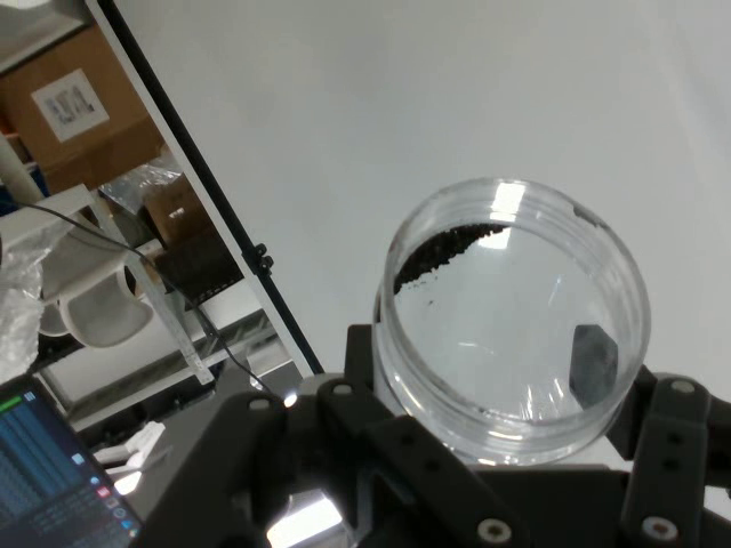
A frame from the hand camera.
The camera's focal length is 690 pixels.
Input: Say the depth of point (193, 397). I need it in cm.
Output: Close to 390.7 cm.
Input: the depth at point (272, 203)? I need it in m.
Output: It's roughly 1.145 m from the lens.
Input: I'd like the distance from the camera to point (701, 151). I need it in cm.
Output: That's 100.9 cm.
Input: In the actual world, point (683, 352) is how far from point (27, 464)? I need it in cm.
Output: Approximately 100.1 cm.
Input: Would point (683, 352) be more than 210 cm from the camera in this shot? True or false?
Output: False.
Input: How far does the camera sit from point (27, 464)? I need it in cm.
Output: Depth: 95.8 cm.
